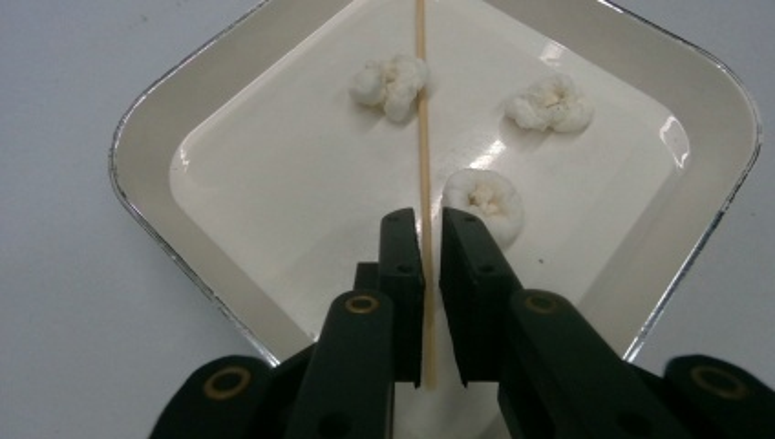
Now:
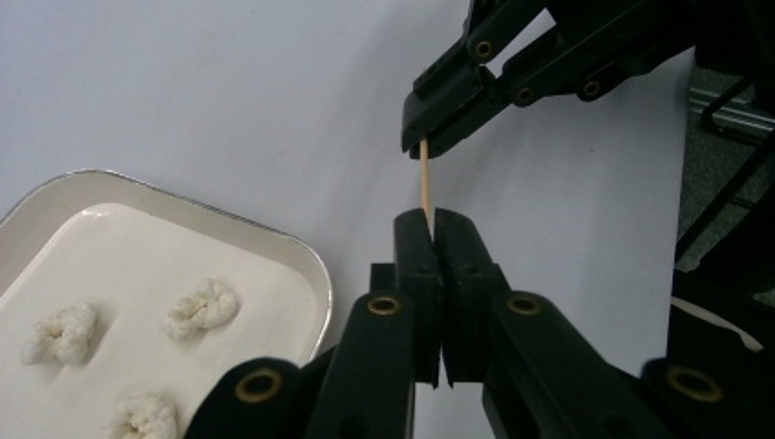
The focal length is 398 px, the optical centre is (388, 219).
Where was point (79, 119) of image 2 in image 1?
out of view
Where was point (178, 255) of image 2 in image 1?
[513, 46]
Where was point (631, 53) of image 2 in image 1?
moved
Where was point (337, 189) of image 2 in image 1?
[715, 32]
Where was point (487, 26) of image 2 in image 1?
moved
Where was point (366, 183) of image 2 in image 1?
[757, 35]
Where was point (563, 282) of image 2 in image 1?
out of view
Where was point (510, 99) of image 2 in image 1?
moved
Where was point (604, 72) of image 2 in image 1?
moved
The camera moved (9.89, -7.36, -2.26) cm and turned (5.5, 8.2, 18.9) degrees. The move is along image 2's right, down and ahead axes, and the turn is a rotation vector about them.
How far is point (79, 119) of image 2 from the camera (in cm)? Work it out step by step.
In image 1: out of view, so can't triangulate
Depth ≈ 21.9 cm
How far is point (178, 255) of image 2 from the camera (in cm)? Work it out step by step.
In image 1: (513, 46)
Lens distortion: small
Corrected for the turn = (513, 46) rotated by (-5.5, -8.2, -18.9) degrees = (398, 73)
Parallax in x = 398 − 178 = 220 px
Pixels from centre = 398 − 388 = 10 px
Depth = (focal length × move right − pixels from centre × move ahead) / parallax = (398 × 9.89 − 10 × (-2.26)) / 220 = (3936.22 − (-22.6)) / 220 = 3958.82 / 220 = 18.0 cm
